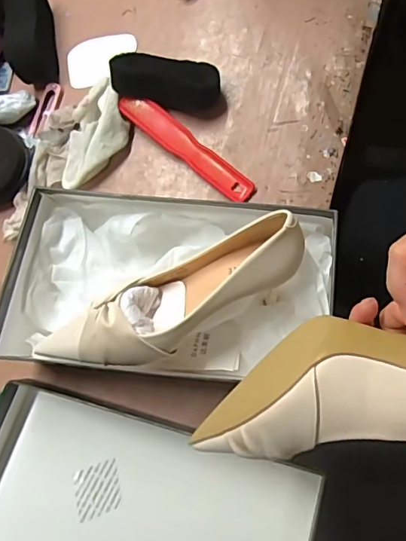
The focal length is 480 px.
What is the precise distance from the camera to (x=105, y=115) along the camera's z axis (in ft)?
1.811

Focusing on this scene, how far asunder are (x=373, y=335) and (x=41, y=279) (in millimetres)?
335

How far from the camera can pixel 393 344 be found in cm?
31.1

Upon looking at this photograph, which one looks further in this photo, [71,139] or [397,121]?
[397,121]

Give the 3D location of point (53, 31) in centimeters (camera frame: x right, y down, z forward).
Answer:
(-19.2, -31.3, 61.0)

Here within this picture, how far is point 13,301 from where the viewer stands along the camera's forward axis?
1.637ft

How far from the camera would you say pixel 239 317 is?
1.628 feet

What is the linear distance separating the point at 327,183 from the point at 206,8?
0.975 feet

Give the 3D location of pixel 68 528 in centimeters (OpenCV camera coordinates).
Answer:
(-10.9, 21.8, 52.0)

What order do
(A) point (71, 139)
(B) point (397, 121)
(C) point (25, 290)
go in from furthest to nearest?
(B) point (397, 121) > (A) point (71, 139) > (C) point (25, 290)

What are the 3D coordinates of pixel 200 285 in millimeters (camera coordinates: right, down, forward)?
(2, 9, 472)

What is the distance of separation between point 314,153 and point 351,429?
13.01 inches

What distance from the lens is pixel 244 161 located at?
55.0 cm

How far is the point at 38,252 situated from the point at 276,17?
405mm

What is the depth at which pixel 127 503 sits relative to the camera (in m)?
0.516

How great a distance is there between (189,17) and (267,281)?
397 mm

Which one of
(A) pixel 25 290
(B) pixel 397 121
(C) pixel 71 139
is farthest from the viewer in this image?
(B) pixel 397 121

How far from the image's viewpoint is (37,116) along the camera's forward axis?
60.1 cm

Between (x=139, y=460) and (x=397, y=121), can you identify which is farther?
(x=397, y=121)

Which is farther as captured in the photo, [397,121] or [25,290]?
[397,121]

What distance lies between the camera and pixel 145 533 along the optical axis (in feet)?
1.678

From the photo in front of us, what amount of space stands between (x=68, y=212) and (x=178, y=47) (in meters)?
0.257

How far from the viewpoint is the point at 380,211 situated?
21.36 inches
